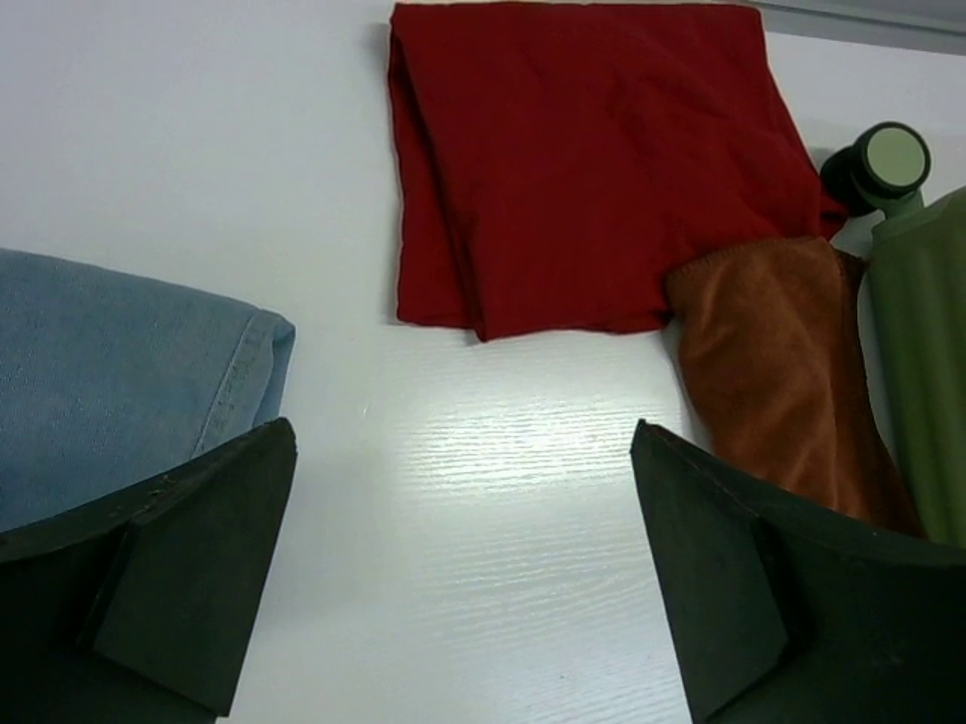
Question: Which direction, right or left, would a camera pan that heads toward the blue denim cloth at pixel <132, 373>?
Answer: Left.

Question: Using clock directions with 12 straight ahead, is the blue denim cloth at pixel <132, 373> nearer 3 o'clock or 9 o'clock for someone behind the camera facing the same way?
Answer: 9 o'clock.

